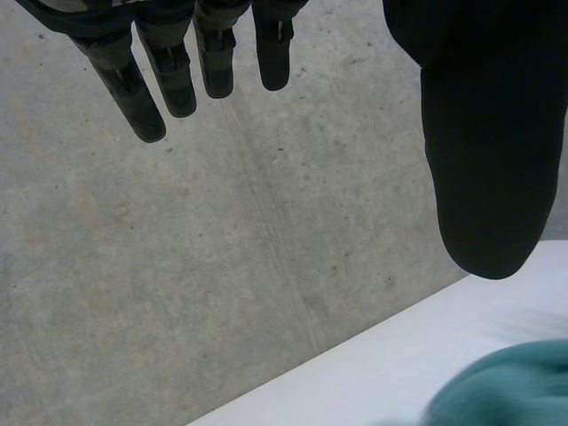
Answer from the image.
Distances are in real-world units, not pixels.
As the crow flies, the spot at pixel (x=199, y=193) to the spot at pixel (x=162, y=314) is 234 mm.
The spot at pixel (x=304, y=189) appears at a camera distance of 731 mm.
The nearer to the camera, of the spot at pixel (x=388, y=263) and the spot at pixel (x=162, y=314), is the spot at pixel (x=162, y=314).
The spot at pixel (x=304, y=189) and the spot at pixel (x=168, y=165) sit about 275 mm from each other.
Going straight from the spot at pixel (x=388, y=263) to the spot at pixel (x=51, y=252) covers 659 mm.
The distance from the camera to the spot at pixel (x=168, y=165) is 655 mm.
